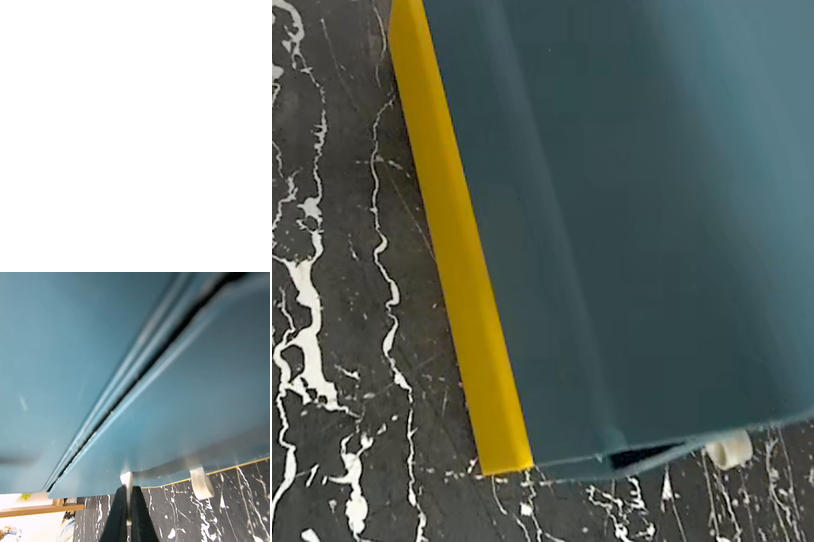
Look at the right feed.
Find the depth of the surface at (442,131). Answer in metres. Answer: The depth is 0.274 m.
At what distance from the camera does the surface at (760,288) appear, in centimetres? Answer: Somewhere near 12.2 cm.
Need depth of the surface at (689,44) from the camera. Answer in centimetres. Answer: About 13.2 cm from the camera.
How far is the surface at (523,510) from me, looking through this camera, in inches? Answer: Close to 12.6 in.
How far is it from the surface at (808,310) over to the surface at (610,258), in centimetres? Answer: I get 5.1 cm.
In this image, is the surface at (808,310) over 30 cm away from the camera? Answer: No.
